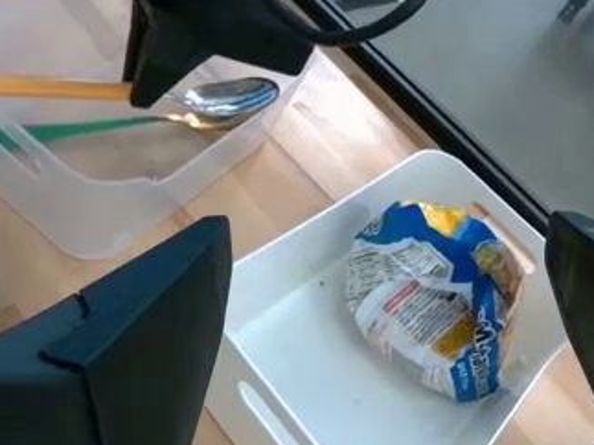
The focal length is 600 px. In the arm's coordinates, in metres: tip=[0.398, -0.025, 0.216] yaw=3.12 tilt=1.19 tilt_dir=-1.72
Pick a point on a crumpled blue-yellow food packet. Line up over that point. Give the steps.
Crumpled blue-yellow food packet: pixel (429, 300)
Spot straight below the gripper: below the picture
Gap right in the picture: about 0.087 m
Gap up in the picture: about 0.105 m
Picture right, in the arm's axes = (cos(yaw), sin(yaw)) = (cos(3.12), sin(3.12)) = (-1.000, 0.022)
Picture up, in the arm's axes = (-sin(yaw), cos(yaw)) = (-0.022, -1.000)
Move = gap right * picture right + gap up * picture up = 0.087 * (-1.000, 0.022) + 0.105 * (-0.022, -1.000) = (-0.089, -0.103) m
Target = tip + move = (0.398, -0.025) + (-0.089, -0.103) = (0.309, -0.128) m
Length of the move = sqrt((-0.089)^2 + (-0.103)^2) = 0.136 m
Lined up before the move (within 0.02 m)? 0.136 >= 0.02, so no
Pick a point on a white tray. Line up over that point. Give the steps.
White tray: pixel (313, 352)
Spot straight below the gripper: below the picture
Gap right in the picture: about 0.043 m
Gap up in the picture: about 0.101 m
Picture right, in the arm's axes = (cos(yaw), sin(yaw)) = (cos(3.12), sin(3.12)) = (-1.000, 0.022)
Picture up, in the arm's axes = (-sin(yaw), cos(yaw)) = (-0.022, -1.000)
Move = gap right * picture right + gap up * picture up = 0.043 * (-1.000, 0.022) + 0.101 * (-0.022, -1.000) = (-0.045, -0.100) m
Target = tip + move = (0.398, -0.025) + (-0.045, -0.100) = (0.353, -0.125) m
Length of the move = sqrt((-0.045)^2 + (-0.100)^2) = 0.110 m
Lined up before the move (within 0.02 m)? 0.110 >= 0.02, so no
